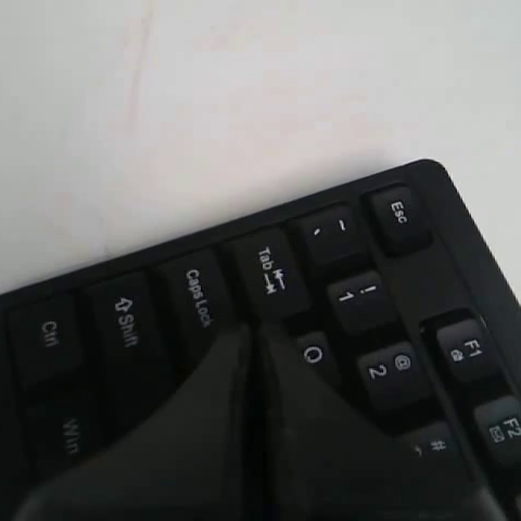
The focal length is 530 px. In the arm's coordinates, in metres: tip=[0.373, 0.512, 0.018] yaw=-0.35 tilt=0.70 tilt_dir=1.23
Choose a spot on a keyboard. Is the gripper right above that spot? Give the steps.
Keyboard: pixel (388, 272)
Going straight down, the gripper lands at: (248, 396)
Offset right in the image ≈ 0.035 m
Offset up in the image ≈ 0.030 m
Image right, in the arm's axes = (cos(yaw), sin(yaw)) = (cos(-0.35), sin(-0.35)) = (0.939, -0.343)
Image up, in the arm's axes = (-sin(yaw), cos(yaw)) = (0.343, 0.939)
Move = offset right * image right + offset up * image up = 0.035 * (0.939, -0.343) + 0.030 * (0.343, 0.939) = (0.043, 0.016) m
Target = tip + move = (0.373, 0.512) + (0.043, 0.016) = (0.416, 0.528) m
Distance to move = sqrt(0.043^2 + 0.016^2) = 0.046 m
Lined up (within 0.02 m)? 0.046 >= 0.02, so no
